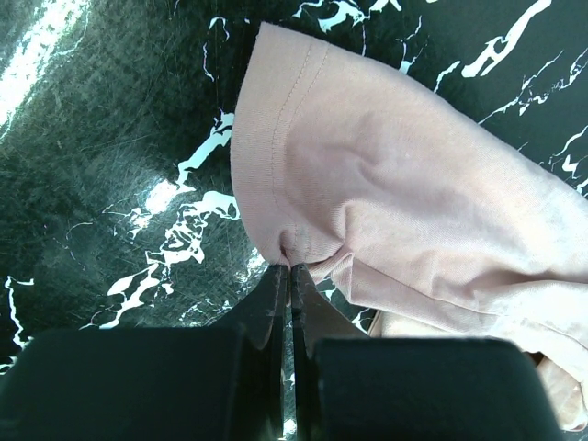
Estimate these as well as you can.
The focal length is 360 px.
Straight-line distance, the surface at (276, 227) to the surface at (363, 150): 2 inches.
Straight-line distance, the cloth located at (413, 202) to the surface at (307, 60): 3 inches.
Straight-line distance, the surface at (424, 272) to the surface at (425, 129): 3 inches.
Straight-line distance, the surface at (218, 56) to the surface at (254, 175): 2 inches.
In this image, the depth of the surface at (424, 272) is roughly 8 inches.
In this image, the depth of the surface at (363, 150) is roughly 6 inches.
